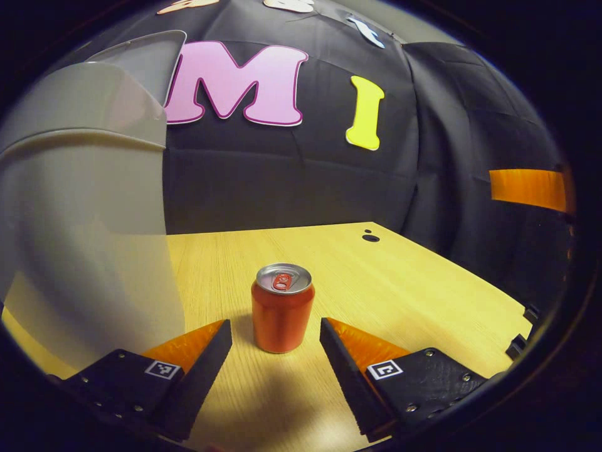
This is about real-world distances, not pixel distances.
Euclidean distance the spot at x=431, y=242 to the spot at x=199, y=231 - 0.915 metres
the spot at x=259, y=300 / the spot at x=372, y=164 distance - 0.609 metres
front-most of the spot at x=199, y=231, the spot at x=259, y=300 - the spot at x=259, y=300
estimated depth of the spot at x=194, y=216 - 0.468 metres
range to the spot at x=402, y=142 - 0.632 metres
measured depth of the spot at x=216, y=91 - 0.336 metres
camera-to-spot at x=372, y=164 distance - 0.614 metres
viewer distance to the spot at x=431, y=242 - 0.773 metres
